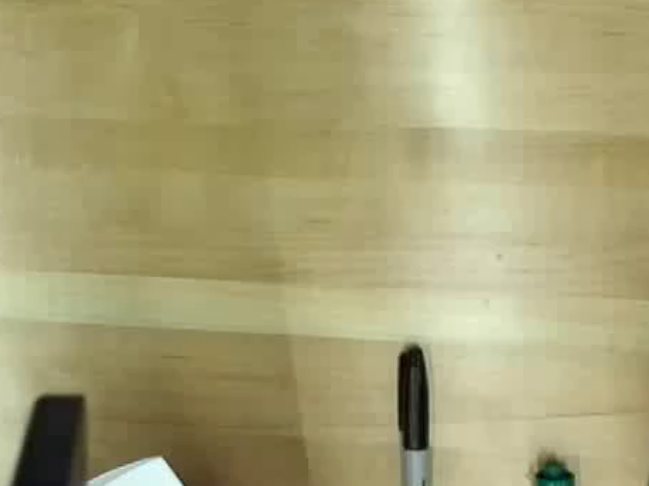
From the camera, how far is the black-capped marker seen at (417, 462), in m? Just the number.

0.525

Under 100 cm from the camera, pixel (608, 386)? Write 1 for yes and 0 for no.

1

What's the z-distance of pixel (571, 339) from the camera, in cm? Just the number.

53.0

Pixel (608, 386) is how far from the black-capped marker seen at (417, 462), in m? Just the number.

0.100

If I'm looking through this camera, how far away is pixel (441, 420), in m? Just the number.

0.532

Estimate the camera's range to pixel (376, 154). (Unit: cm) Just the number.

52.3

